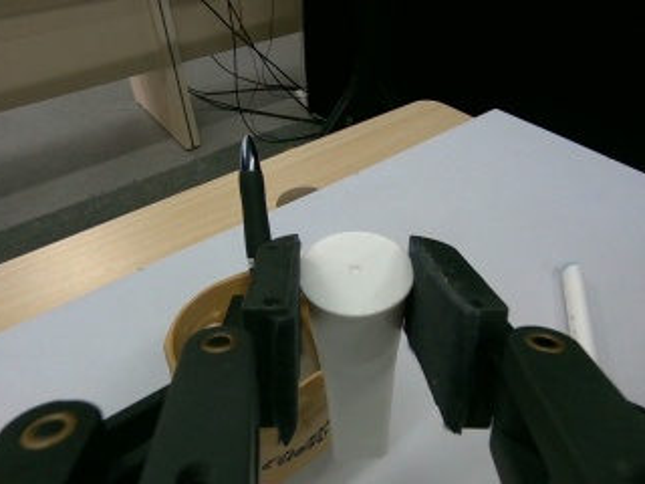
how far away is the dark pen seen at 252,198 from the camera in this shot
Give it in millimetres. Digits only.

191

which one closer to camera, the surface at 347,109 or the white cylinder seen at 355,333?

white cylinder seen at 355,333

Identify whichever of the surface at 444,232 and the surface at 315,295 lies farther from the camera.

surface at 444,232

